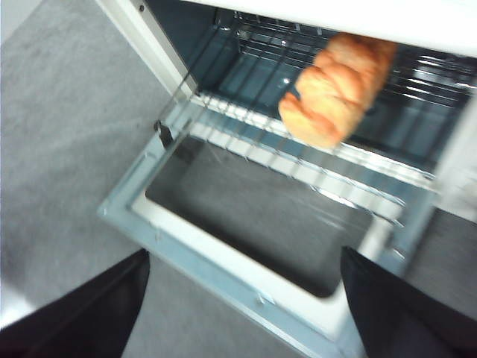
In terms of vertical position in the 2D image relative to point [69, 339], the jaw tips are further up.
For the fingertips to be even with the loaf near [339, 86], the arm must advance 14.8 centimeters.
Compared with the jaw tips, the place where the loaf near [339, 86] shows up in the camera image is higher.
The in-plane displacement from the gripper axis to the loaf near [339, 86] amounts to 6.8 centimeters right and 4.6 centimeters up.
